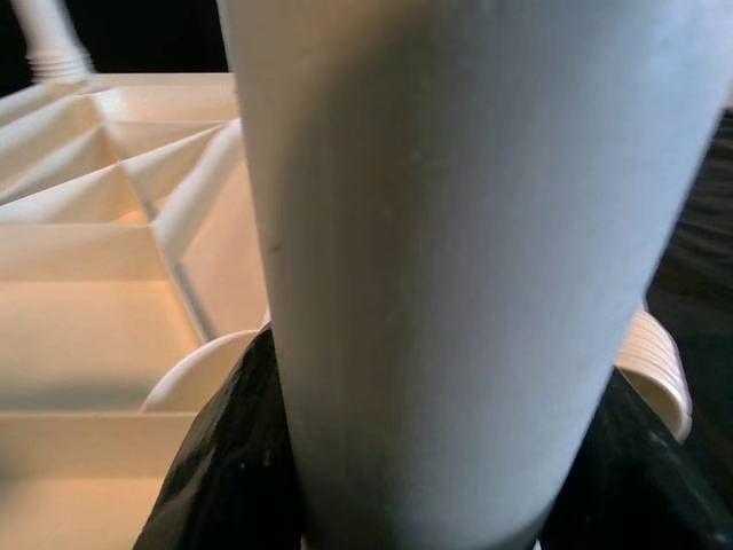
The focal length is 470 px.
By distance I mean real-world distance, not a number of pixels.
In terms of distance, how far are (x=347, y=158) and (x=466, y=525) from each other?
0.045 m

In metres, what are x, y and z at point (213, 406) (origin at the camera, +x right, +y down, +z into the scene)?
(-0.021, 0.019, 0.064)

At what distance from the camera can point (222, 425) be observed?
0.196ft

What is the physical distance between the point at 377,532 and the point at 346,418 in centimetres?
1.7

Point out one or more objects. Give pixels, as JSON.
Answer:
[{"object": "leg", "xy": [458, 252]}]

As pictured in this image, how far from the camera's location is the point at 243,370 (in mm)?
68

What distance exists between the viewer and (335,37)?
0.043m

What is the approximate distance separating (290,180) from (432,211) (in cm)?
1.7

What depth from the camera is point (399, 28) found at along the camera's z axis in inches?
1.59

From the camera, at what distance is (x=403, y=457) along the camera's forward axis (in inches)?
2.04

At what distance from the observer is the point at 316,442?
0.191 feet

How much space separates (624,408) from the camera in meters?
0.060

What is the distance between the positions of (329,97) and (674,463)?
0.059 meters

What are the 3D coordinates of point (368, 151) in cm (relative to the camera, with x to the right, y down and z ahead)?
(0.0, -1.2, 4.6)

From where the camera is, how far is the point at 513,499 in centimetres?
5.5
